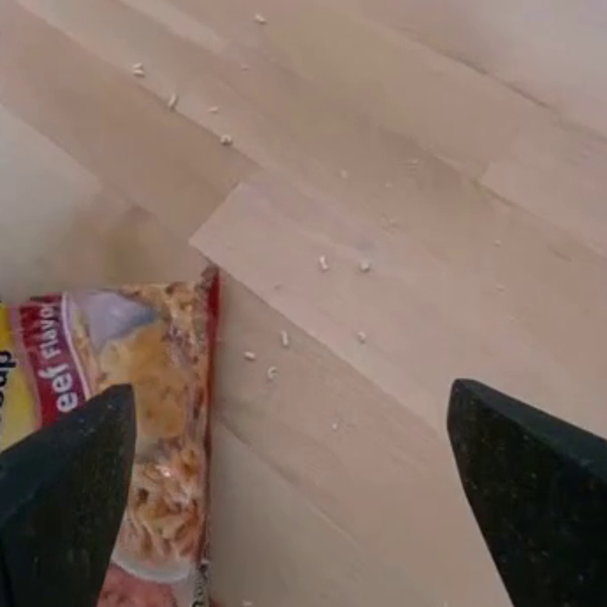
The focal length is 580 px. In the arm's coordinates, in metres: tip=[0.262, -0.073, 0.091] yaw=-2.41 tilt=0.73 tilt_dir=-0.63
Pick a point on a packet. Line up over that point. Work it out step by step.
Packet: at (23, 359)
Going straight down, the gripper lands at: (321, 466)
Gap right in the image ≈ -0.099 m
Gap up in the image ≈ 0.034 m
Image right, in the arm's axes = (cos(yaw), sin(yaw)) = (cos(-2.41), sin(-2.41)) = (-0.744, -0.668)
Image up, in the arm's axes = (-sin(yaw), cos(yaw)) = (0.668, -0.744)
Move = gap right × image right + gap up × image up = -0.099 × (-0.744, -0.668) + 0.034 × (0.668, -0.744) = (0.096, 0.041) m
Target = tip + move = (0.262, -0.073) + (0.096, 0.041) = (0.358, -0.032) m
Length of the move = √(0.096² + 0.041²) = 0.104 m
Lined up before the move (within 0.02 m)? 0.104 ≥ 0.02, so no
